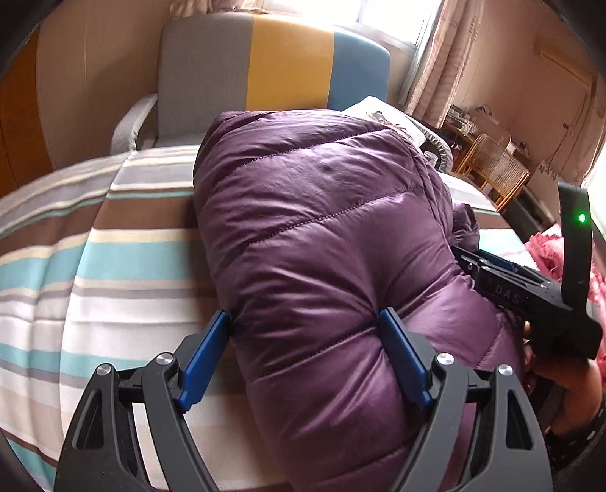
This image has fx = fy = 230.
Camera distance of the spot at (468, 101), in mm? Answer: about 1298 millimeters
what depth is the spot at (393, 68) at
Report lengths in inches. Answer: about 41.5 inches
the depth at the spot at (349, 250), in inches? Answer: about 4.8 inches
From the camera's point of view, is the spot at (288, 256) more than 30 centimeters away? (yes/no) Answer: no
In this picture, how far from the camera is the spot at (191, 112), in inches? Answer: about 28.0 inches
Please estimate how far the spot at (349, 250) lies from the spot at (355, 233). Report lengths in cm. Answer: about 1.2 centimeters
